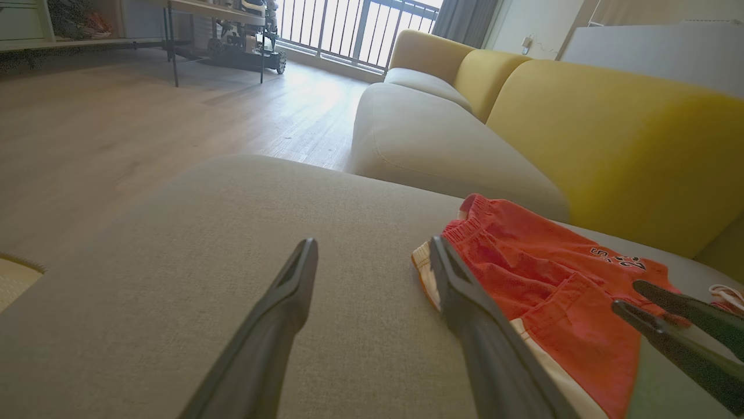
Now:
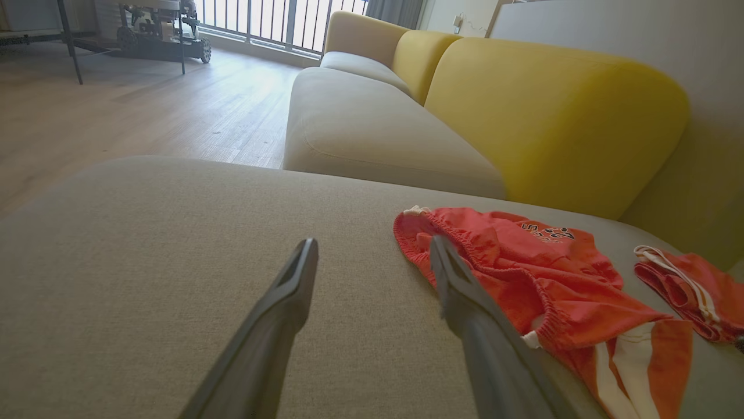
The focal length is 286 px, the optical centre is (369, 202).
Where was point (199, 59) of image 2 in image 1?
[274, 70]
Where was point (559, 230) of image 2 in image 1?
[630, 259]
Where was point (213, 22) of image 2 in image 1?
[289, 37]
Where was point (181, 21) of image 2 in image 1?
[263, 35]
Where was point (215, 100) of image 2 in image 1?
[287, 109]
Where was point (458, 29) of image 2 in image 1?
[526, 50]
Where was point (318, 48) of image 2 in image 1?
[383, 63]
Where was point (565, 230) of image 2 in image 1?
[636, 260]
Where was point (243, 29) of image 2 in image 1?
[315, 44]
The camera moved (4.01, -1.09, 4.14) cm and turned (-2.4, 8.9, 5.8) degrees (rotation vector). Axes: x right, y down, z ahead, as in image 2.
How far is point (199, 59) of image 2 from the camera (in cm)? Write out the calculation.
Same point in image 1: (274, 70)
Lens distortion: small
Corrected for the turn = (274, 70) rotated by (2.4, -8.9, -5.8) degrees = (204, 59)
Disparity in x = 204 - 199 = 5 px, too small to triangulate
Depth ≈ 226.8 cm
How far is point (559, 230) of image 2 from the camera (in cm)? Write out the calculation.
Same point in image 1: (630, 259)
Lens distortion: too large to triangulate
Depth ≈ 36.8 cm
